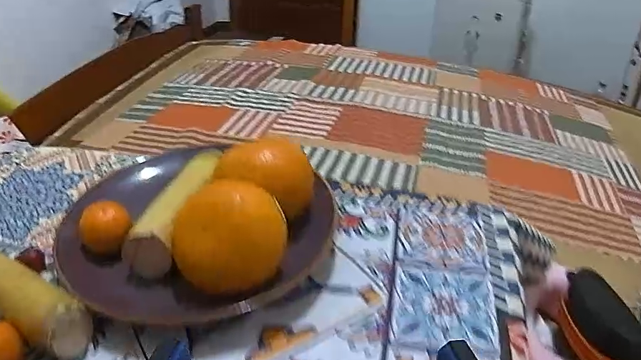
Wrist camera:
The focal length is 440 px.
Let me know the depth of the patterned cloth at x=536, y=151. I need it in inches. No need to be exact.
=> 32
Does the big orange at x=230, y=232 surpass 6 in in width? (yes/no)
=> No
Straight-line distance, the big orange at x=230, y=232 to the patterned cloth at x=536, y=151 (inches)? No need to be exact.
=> 31
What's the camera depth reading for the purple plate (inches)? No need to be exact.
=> 10
